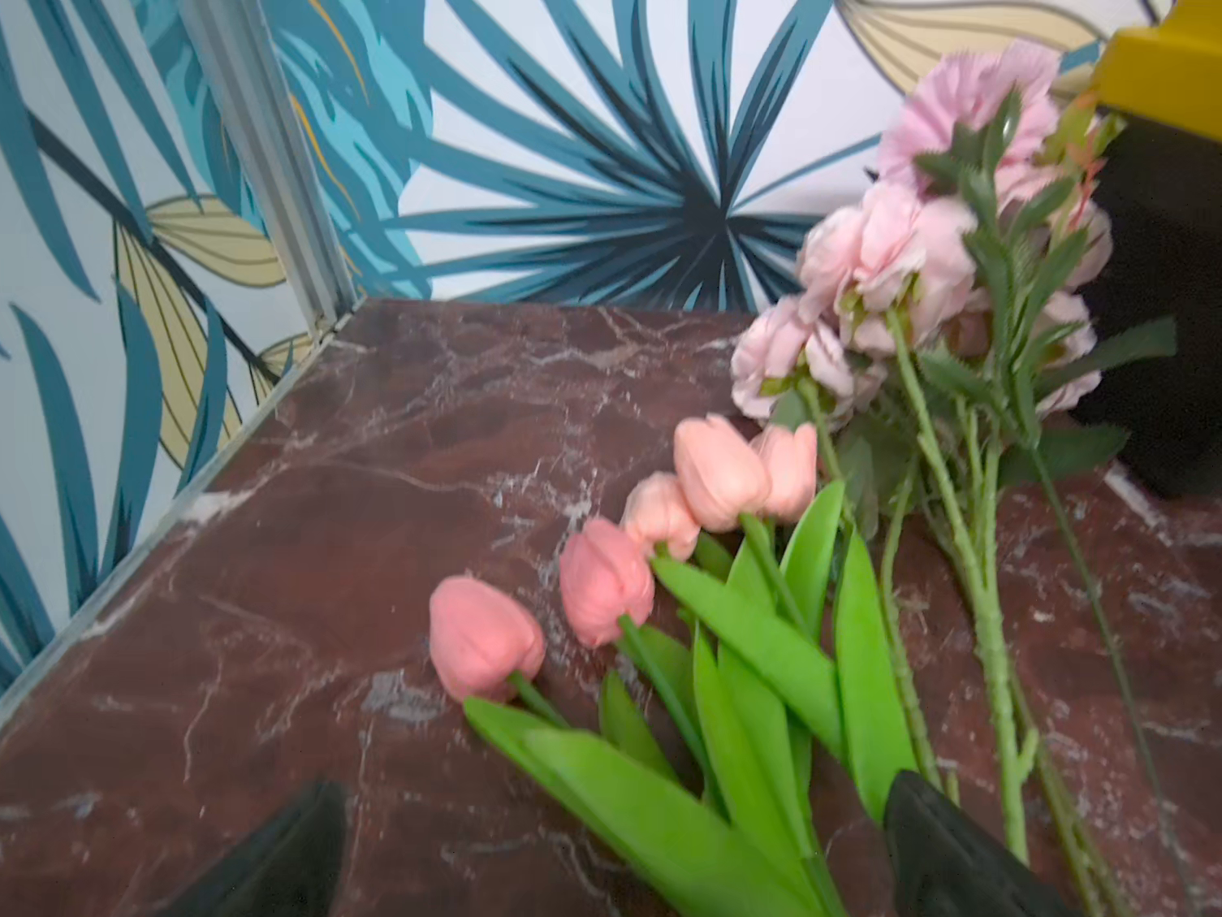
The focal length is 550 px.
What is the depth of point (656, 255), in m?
0.42
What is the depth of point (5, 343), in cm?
25.0
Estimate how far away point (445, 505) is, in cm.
27.2
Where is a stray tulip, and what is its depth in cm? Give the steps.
Pixel: (605, 573)
Endpoints: (574, 534), (621, 616)
Apparent span = sqrt((621 - 574)^2 + (616 - 534)^2) = 95 px
Physical span: about 3.6 cm
Distance from the camera = focal length * physical span / apparent span = 550 * 3.6 / 95 = 20.8 cm
